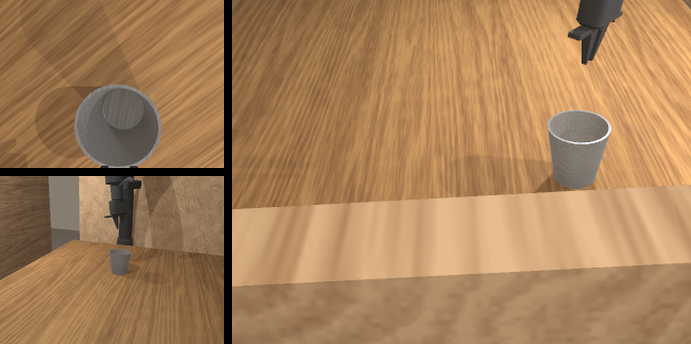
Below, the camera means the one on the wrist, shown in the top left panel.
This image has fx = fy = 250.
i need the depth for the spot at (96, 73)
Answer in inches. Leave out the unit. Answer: 12.3
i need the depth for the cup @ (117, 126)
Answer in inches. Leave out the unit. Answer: 12.3
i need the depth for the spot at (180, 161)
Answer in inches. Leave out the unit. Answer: 12.3
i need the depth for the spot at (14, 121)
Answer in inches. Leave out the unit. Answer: 13.1
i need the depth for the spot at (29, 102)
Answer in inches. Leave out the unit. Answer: 12.8
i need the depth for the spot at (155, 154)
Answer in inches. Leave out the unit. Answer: 12.4
